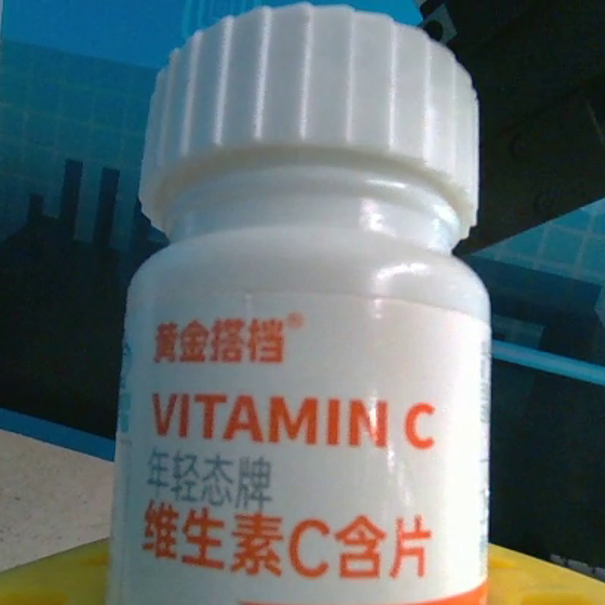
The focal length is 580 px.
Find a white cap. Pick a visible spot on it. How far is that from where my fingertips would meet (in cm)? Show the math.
Where the fingertips would meet: at (288, 565), depth: about 9.3 cm
White cap: at (338, 77), depth: about 5.3 cm
Ahead = object depth - fingertip depth = 5.3 - 9.3 = -4.0 cm
Right of the fingertips: about 0.4 cm
Down from the fingertips: about -6.0 cm
Distance = sqrt(ahead^2 + right^2 + down^2) = sqrt((-4.0)^2 + 0.4^2 + (-6.0)^2) = 7.2 cm
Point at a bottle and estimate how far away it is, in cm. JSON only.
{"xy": [299, 539], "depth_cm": 4.7}
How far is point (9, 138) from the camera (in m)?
0.629
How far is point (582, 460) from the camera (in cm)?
59.6
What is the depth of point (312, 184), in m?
0.052
